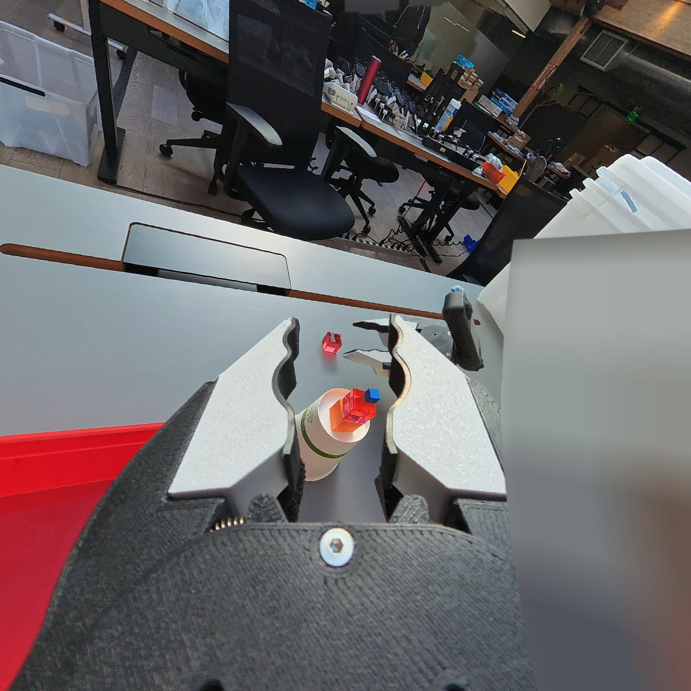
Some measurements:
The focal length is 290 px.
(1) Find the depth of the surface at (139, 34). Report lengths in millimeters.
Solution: roughly 1090 millimeters
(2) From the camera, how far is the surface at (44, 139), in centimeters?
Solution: roughly 137.2 centimeters
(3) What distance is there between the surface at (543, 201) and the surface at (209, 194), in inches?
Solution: roughly 72.3 inches
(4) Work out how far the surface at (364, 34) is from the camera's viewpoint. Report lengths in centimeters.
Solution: roughly 188.6 centimeters
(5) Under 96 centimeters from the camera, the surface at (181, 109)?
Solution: no
